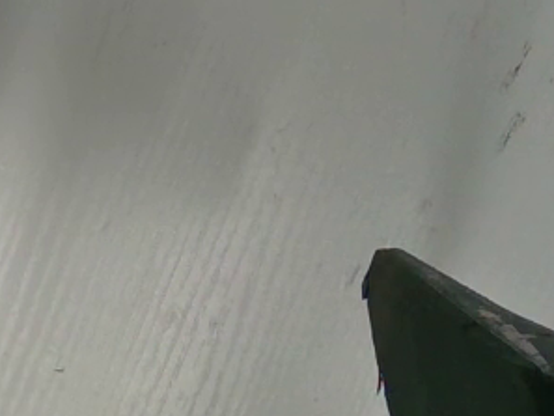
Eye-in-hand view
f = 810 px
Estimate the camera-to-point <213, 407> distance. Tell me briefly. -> Around 0.209 metres.
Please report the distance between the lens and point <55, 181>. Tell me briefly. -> Roughly 0.177 metres from the viewpoint.
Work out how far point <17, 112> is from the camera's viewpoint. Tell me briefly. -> 0.170 metres or so.
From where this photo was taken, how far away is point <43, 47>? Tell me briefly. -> The depth is 0.167 metres.
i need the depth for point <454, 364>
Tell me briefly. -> Point <454, 364> sits about 0.114 metres away.
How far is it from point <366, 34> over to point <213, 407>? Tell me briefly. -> 0.100 metres or so.
